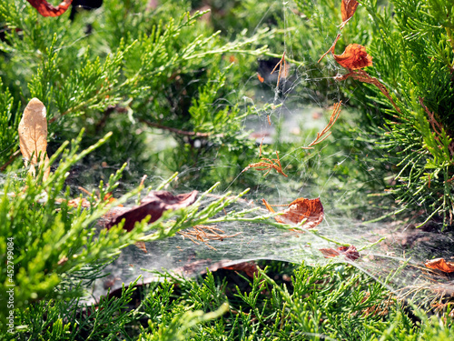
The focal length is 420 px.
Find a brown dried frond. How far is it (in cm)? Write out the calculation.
Position in the image: (369, 80)
Edge pixels: (348, 73), (400, 112)
Size in the image = √((400 − 348)² + (112 − 73)²) = 65 px
Physical size ≈ 4.0 cm
Distance = focal length × physical size / size in the image = 420 × 4.0 / 65 = 25.8 cm
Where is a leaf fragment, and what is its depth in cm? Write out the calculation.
Position in the image: (149, 208)
Edge pixels: (102, 224), (197, 193)
Size in the image = √((197 − 102)² + (224 − 193)²) = 100 px
Physical size ≈ 5.1 cm
Distance = focal length × physical size / size in the image = 420 × 5.1 / 100 = 21.4 cm
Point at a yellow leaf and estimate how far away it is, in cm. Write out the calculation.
Position in the image: (34, 136)
Edge pixels: (32, 98), (44, 180)
Size in the image = √((44 − 32)² + (180 − 98)²) = 83 px
Physical size ≈ 4.8 cm
Distance = focal length × physical size / size in the image = 420 × 4.8 / 83 = 24.3 cm
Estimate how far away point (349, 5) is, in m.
0.263
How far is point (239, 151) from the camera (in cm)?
33.2
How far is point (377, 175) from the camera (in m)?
0.301
